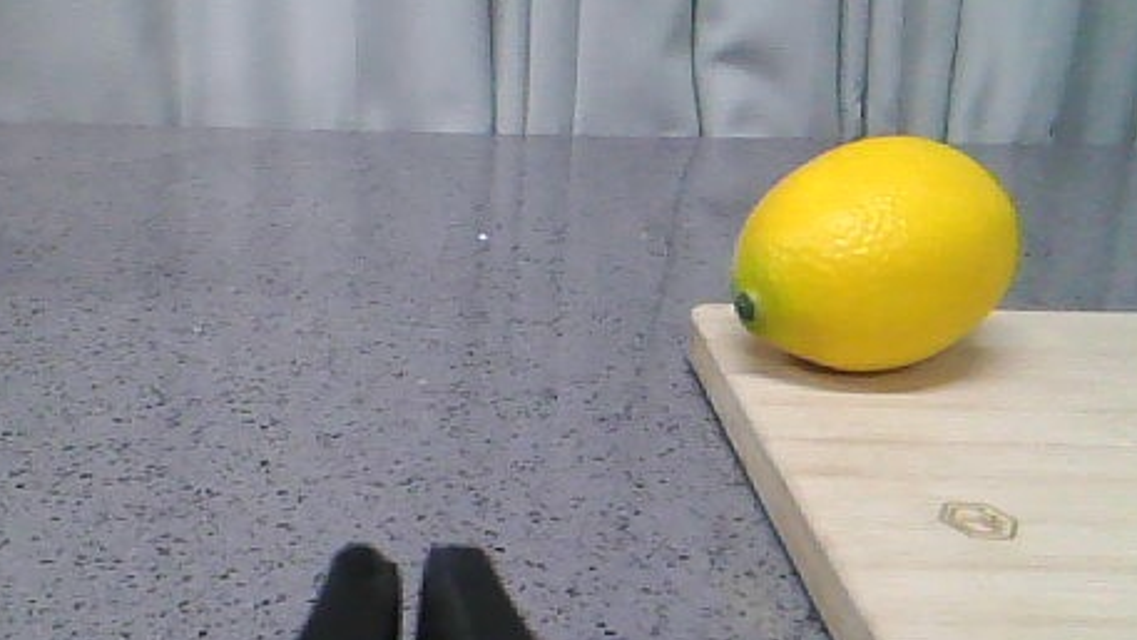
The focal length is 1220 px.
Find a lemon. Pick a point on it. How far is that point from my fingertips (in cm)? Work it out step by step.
Where the fingertips would meet: pixel (407, 635), depth ≈ 11.6 cm
Lemon: pixel (874, 252), depth ≈ 33.7 cm
Ahead = object depth - fingertip depth = 33.7 - 11.6 = 22.1 cm
Right of the fingertips ≈ 12.7 cm
Down from the fingertips ≈ -4.2 cm
Straight-line distance = √(ahead² + right² + down²) = √(22.1² + 12.7² + (-4.2)²) = 25.8 cm
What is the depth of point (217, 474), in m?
0.34
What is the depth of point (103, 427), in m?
0.37
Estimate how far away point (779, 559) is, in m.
0.31
